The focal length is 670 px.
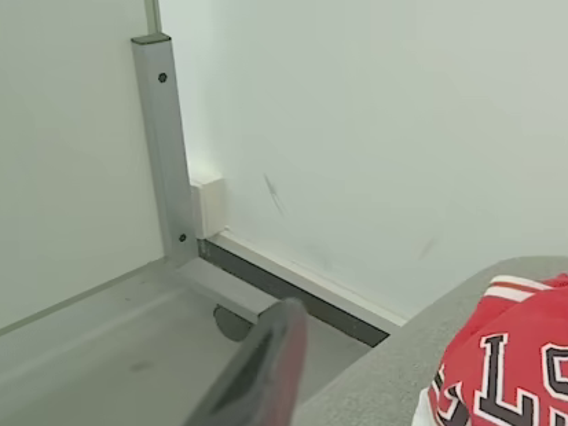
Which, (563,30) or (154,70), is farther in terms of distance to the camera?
(154,70)

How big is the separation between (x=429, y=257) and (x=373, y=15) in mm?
277

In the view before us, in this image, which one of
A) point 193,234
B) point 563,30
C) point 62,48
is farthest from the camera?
point 193,234

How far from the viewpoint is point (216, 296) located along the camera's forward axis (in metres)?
0.95

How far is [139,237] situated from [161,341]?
0.480 feet

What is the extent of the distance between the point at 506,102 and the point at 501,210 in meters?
0.12

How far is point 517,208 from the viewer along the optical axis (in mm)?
679

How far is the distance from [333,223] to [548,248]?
0.30m

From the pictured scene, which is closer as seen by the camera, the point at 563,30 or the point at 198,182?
the point at 563,30

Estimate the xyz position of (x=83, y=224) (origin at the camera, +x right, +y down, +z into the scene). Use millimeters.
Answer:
(-238, 17, 888)

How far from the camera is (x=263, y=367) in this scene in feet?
0.30

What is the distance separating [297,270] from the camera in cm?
96.1

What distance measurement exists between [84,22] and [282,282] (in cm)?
39.6

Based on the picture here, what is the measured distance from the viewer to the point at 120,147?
0.89m

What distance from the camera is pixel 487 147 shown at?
0.69 metres

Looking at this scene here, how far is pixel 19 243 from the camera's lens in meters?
0.84

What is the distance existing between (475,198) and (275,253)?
35.4cm

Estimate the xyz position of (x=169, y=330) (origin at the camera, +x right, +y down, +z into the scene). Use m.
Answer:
(-0.157, 0.167, 0.985)

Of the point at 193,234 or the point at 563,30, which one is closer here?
the point at 563,30

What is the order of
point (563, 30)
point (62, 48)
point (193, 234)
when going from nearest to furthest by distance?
point (563, 30) < point (62, 48) < point (193, 234)

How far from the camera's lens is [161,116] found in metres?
0.90

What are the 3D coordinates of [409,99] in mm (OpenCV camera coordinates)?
(138, -125, 743)

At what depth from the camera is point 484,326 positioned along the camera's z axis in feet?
1.04
